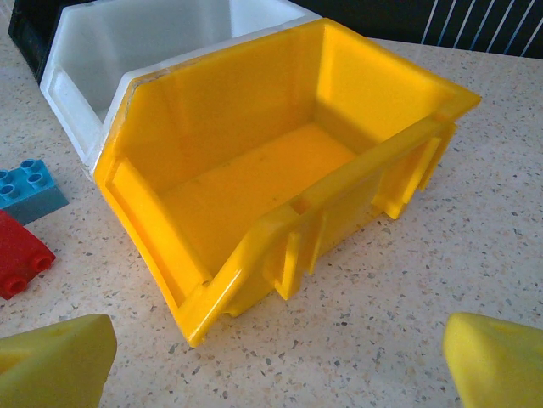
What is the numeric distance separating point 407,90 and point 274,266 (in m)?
0.129

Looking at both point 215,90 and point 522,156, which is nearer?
point 215,90

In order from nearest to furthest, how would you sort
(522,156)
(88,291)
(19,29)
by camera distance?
(88,291) < (522,156) < (19,29)

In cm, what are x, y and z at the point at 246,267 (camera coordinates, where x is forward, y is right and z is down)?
(12.0, -0.9, 2.2)

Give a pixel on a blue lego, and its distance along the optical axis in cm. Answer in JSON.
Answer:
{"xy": [25, 188], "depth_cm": 20.5}

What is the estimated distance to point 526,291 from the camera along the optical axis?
0.185 meters

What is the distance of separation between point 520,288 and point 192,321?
7.10 inches

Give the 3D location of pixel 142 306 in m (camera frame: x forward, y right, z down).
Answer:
(0.178, -0.070, 0.053)

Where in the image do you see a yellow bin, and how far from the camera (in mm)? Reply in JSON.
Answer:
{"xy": [263, 200], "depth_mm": 221}

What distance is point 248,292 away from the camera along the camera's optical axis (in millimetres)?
156

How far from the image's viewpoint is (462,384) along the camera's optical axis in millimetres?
85

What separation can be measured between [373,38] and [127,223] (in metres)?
0.354

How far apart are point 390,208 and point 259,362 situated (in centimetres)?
11.9

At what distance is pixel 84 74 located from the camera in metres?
0.252

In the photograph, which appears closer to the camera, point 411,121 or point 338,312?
point 338,312

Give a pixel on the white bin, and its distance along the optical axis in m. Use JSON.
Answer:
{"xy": [145, 51], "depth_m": 0.269}

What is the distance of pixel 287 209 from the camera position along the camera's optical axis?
0.121 metres

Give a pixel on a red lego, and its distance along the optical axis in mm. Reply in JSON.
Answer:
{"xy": [21, 250], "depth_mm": 177}

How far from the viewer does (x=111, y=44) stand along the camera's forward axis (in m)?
0.250

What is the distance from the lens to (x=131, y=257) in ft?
0.645

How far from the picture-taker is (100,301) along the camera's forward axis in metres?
0.179
